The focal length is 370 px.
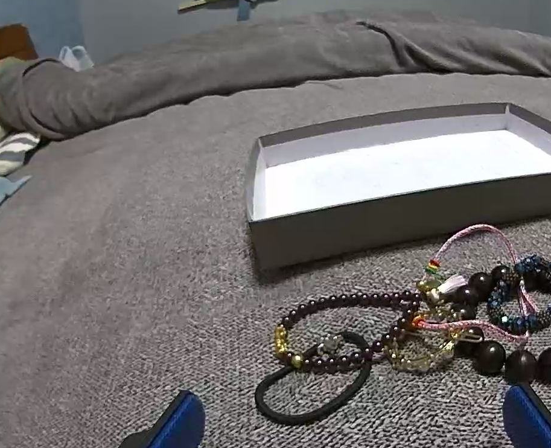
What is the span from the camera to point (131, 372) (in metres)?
0.17

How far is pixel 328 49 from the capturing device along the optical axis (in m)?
0.75

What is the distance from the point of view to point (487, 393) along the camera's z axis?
118mm

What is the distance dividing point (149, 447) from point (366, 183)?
0.27 m

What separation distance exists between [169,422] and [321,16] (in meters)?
1.36

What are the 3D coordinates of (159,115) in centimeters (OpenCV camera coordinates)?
(-25.7, -23.7, 75.7)

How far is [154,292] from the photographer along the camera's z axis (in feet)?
0.80

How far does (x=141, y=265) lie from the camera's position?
0.910ft

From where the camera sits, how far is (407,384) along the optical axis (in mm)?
134

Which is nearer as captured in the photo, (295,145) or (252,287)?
(252,287)

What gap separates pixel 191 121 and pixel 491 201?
0.55m

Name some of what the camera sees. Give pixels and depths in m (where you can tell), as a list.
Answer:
- open grey box (433, 203): 0.209 m
- black hair tie (312, 390)

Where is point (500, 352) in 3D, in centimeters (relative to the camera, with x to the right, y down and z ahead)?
(9.2, 5.2, 12.7)

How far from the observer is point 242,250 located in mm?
264

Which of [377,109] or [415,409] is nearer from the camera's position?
[415,409]

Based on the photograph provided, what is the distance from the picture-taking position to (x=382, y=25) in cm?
75.1

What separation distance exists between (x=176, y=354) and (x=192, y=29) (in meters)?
2.34

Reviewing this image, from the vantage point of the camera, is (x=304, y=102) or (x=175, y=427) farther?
(x=304, y=102)
